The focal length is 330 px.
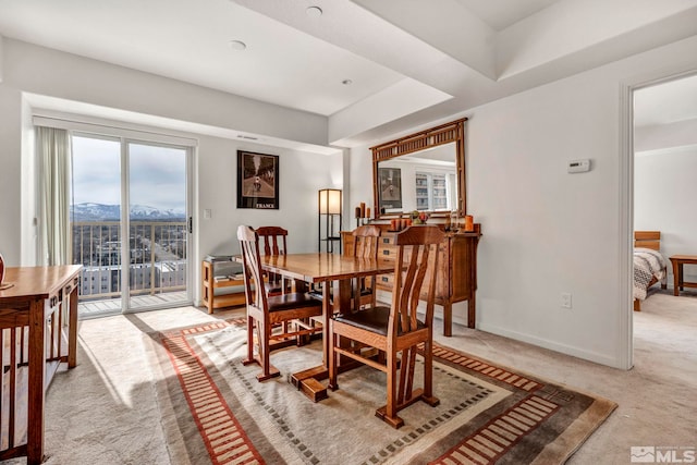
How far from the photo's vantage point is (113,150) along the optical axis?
3.71 meters

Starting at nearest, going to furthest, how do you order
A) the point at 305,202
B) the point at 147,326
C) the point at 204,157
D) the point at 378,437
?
the point at 378,437, the point at 147,326, the point at 204,157, the point at 305,202

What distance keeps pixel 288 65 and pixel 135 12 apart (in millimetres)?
1230

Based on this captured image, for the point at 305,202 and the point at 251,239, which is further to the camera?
the point at 305,202

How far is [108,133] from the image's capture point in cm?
359

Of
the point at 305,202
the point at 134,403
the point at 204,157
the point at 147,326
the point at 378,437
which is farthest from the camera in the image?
the point at 305,202

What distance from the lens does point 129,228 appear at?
3805 millimetres

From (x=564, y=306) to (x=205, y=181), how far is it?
404 cm

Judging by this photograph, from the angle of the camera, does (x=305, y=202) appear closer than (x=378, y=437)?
No

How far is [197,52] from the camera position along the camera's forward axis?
2.87 meters

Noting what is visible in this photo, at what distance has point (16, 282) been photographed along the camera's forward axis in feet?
5.09

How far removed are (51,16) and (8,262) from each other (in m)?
1.91

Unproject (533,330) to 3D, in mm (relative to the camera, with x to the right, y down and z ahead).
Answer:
(1586, 842, 2826)

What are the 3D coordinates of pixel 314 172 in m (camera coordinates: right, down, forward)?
(-0.54, -0.93, 5.13)

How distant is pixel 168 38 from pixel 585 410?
381 cm

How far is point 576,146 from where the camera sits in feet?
8.32

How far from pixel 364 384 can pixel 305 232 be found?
128 inches

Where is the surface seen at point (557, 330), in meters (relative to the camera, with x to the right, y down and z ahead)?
(1.69, 0.80, 2.67)

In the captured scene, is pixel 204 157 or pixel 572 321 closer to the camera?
pixel 572 321

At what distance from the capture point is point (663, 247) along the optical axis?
16.9 ft

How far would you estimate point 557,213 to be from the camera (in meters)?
2.67

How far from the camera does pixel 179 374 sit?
221 cm

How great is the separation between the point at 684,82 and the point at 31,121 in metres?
6.50
